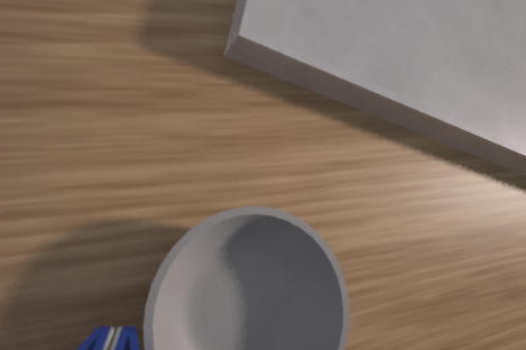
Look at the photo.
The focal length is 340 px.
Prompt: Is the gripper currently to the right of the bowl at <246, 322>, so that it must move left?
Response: no

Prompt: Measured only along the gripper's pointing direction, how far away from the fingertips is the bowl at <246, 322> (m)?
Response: It's 0.020m.

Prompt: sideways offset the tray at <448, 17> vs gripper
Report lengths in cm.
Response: For the tray at <448, 17>: 16.4cm to the right.

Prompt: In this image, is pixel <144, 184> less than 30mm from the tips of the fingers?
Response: no

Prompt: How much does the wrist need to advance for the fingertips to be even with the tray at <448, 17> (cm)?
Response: Close to 13.1cm.

